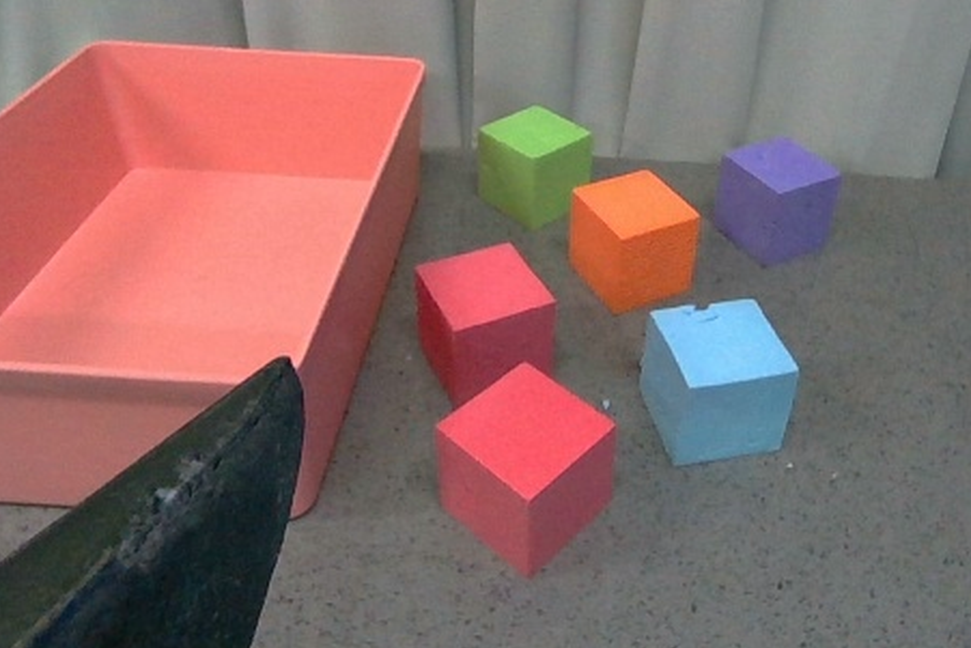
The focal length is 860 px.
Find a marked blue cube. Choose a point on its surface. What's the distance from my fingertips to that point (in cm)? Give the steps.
Where the fingertips would meet: pixel (663, 390), depth ~ 10.2 cm
Marked blue cube: pixel (718, 373), depth ~ 42.2 cm
Ahead = object depth - fingertip depth = 42.2 - 10.2 = 32.0 cm
Right of the fingertips ~ 5.9 cm
Down from the fingertips ~ 5.0 cm
Straight-line distance = sqrt(ahead**2 + right**2 + down**2) = sqrt(32.0**2 + 5.9**2 + 5.0**2) = 32.9 cm
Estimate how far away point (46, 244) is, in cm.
55.7
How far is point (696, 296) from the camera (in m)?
0.573
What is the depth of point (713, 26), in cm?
64.5
